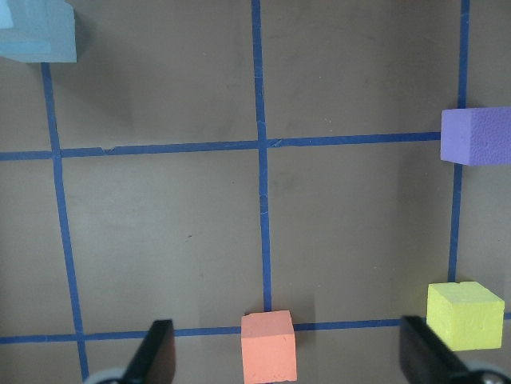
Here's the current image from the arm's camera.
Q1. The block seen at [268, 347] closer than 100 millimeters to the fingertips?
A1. Nope.

